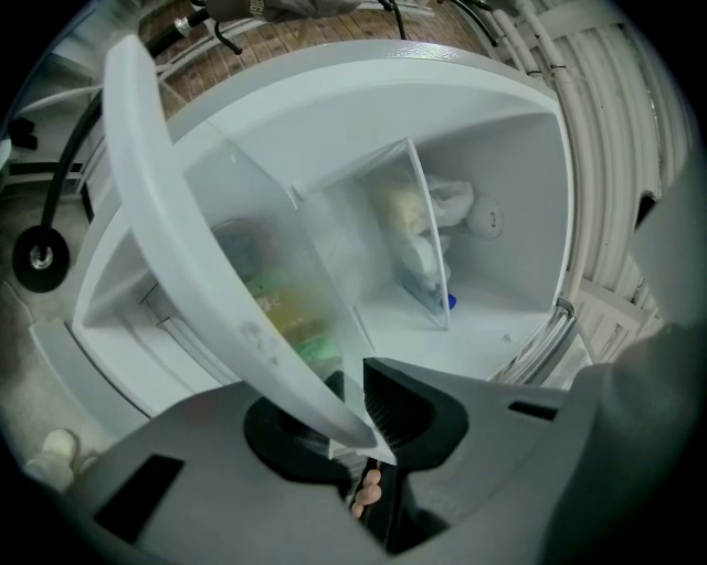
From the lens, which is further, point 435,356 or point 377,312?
point 377,312

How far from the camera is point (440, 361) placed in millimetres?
324

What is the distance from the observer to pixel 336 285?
0.568 meters

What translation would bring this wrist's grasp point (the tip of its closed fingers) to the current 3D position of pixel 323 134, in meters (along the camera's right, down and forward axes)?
(-0.035, -0.184, 0.010)

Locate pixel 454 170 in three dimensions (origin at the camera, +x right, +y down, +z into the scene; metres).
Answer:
(0.264, -0.288, 0.352)

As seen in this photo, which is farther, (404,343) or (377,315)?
(377,315)

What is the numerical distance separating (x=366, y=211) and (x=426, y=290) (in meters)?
0.304

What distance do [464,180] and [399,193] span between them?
18.7 cm

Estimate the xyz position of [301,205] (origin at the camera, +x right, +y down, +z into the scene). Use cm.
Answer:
(-15.1, -21.6, 44.8)

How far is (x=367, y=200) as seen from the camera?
1.619ft

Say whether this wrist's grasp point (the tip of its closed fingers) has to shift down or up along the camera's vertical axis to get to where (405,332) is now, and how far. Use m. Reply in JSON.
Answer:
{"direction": "down", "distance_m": 0.087}

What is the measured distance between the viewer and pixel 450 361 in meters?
0.313

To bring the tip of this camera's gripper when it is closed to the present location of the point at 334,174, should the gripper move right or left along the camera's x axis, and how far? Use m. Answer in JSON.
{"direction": "left", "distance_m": 0.048}

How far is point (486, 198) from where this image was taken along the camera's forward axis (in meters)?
0.314

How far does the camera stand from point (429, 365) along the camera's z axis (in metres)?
0.328

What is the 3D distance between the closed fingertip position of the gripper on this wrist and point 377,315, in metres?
0.429

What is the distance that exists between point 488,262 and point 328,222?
49.0 cm

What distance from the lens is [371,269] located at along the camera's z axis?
58.5 cm

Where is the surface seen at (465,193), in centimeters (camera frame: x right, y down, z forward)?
(26.1, -20.3, 32.1)

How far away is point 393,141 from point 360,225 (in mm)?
314

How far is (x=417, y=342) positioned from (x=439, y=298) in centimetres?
12.9

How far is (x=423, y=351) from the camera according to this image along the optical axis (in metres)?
0.362

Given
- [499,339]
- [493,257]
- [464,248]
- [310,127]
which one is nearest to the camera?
[310,127]

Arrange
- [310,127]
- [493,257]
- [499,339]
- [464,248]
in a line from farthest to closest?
[464,248] > [493,257] > [499,339] > [310,127]

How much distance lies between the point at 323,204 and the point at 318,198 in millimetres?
23

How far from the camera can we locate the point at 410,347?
1.269 ft

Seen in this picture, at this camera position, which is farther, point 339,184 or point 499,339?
point 339,184
